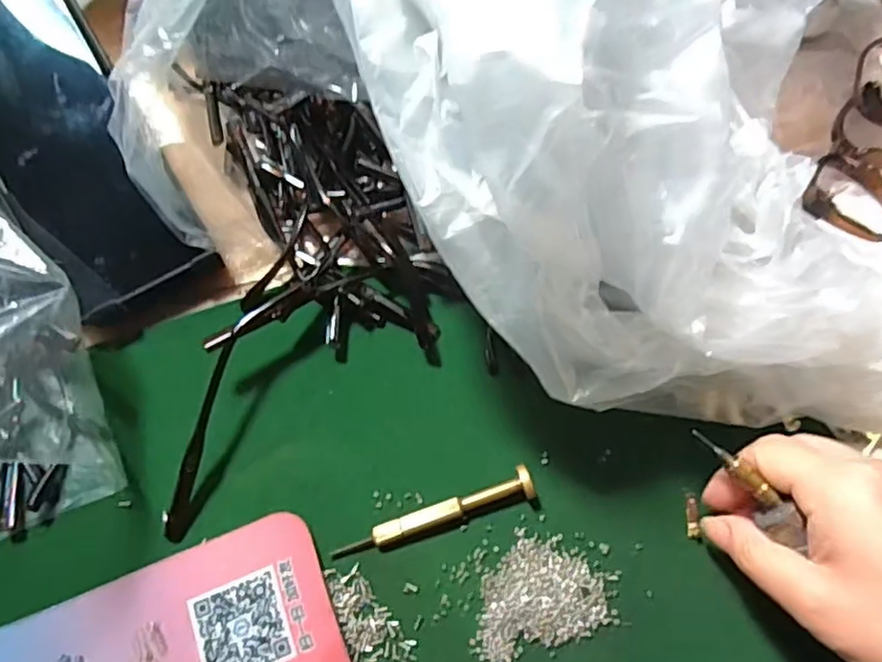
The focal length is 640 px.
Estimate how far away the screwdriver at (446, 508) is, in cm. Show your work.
Edge pixels: (329, 554), (535, 489)
Real size across the view ≈ 9.6 cm
Size in pixels = √((535 − 329)² + (554 − 489)²) = 216 px
Depth = focal length × real size / size in pixels = 640 × 9.6 / 216 = 28.4 cm
